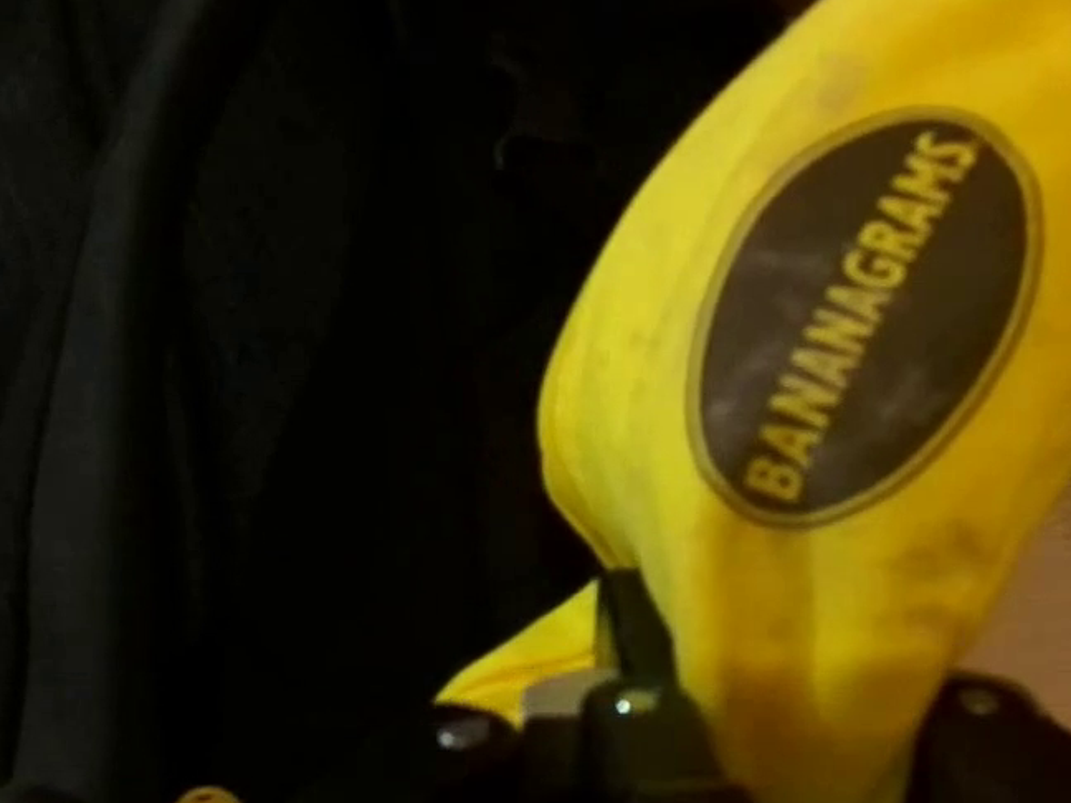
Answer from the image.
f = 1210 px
> Please, the length of the dark label?
(A) 1.7 in (B) 0.2 in (C) 0.4 in (D) 0.8 in
A
> The dark label width?
(A) 1.9 in (B) 1.1 in
B
> What depth would a depth sensor at the camera report for the yellow pouch?
(A) 3.3 in (B) 4.7 in
B
